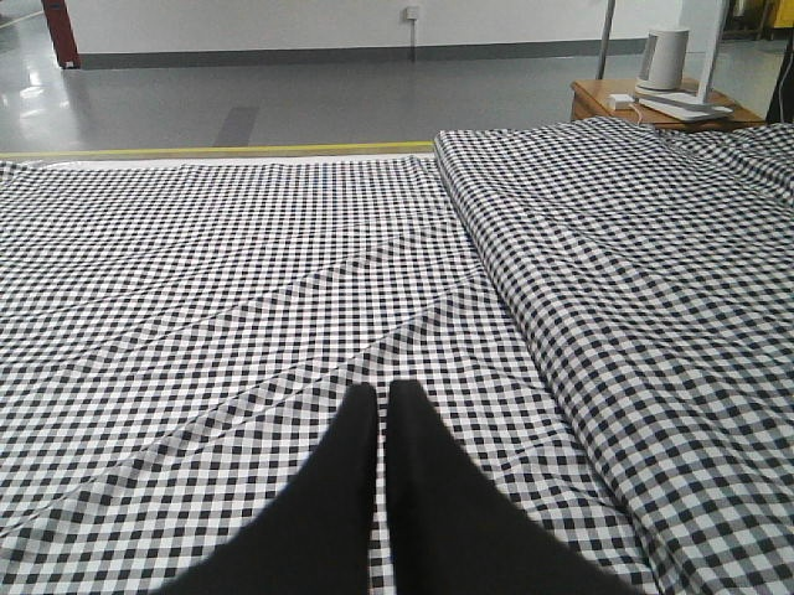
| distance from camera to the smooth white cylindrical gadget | 1.81 metres |
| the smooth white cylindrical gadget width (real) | 0.11 metres |
